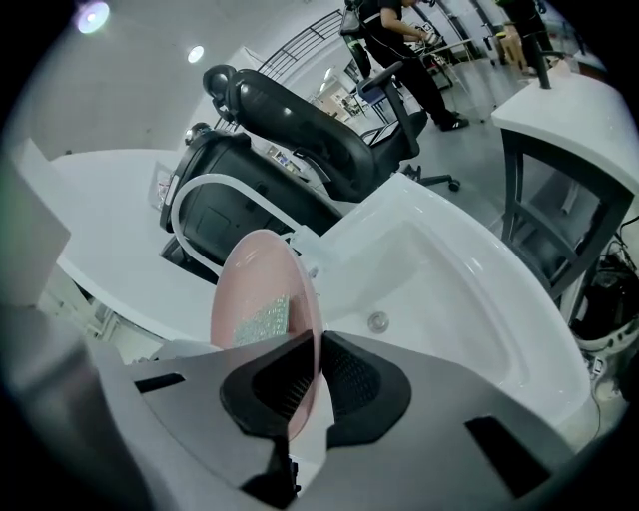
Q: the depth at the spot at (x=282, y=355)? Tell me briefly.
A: From the lens, the spot at (x=282, y=355) is about 6.9 cm away.
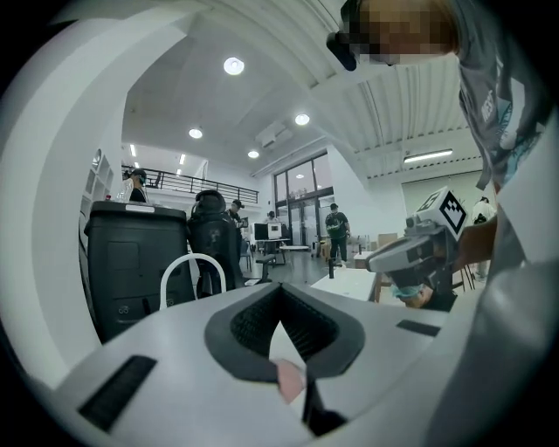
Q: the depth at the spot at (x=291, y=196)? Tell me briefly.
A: From the lens, the spot at (x=291, y=196) is about 642.1 cm away.
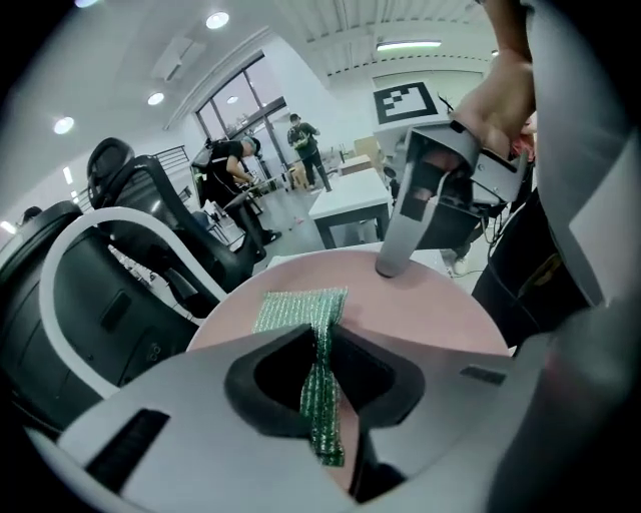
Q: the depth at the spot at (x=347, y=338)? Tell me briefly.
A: From the lens, the spot at (x=347, y=338) is about 8.3 cm away.
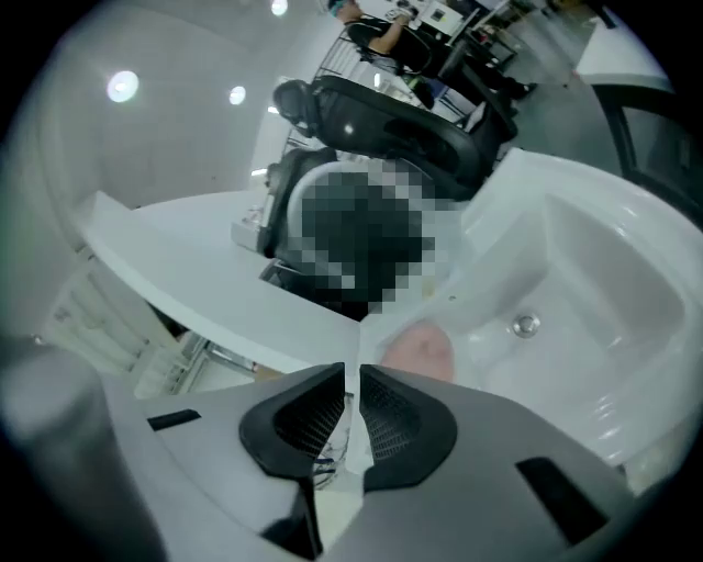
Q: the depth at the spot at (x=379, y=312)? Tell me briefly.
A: From the lens, the spot at (x=379, y=312) is about 57.0 cm away.
